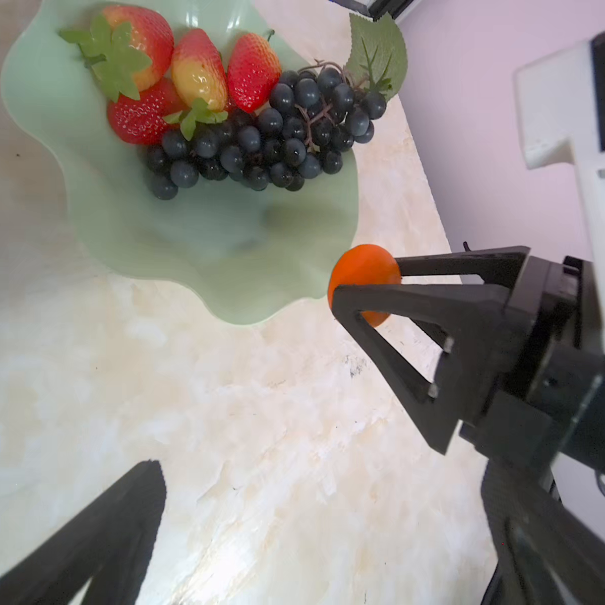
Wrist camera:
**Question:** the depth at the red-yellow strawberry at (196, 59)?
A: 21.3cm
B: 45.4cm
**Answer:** A

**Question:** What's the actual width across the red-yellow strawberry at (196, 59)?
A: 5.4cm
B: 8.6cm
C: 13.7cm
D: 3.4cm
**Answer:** D

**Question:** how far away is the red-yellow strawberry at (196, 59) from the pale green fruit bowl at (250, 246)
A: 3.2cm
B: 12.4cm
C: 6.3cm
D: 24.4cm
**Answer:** B

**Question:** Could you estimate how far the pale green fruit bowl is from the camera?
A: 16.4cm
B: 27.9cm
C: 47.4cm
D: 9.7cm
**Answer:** B

